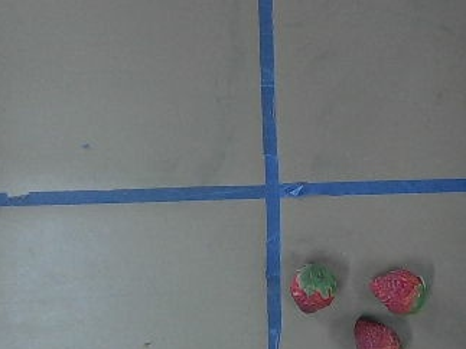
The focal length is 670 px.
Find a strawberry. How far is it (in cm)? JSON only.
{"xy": [398, 289], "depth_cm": 46.4}
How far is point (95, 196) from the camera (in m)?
0.482
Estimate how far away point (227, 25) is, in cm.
47.9
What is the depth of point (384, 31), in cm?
48.2
